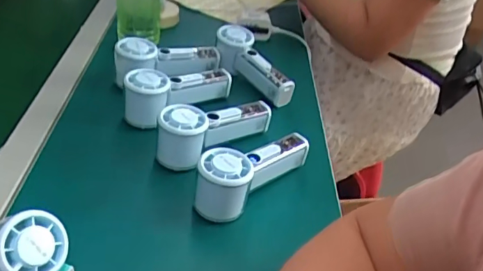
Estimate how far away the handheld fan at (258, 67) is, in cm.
70.0
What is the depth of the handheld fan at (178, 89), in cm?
62.2
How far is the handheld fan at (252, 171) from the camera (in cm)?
51.2
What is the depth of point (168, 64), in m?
0.657
